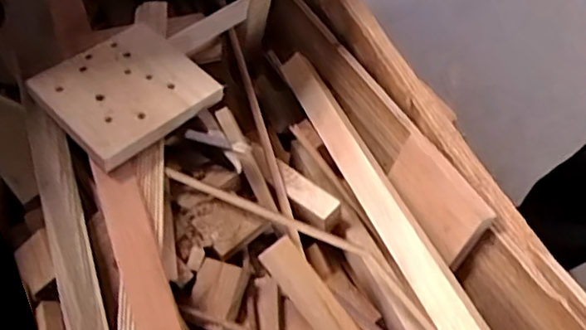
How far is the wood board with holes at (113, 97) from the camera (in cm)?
56.0
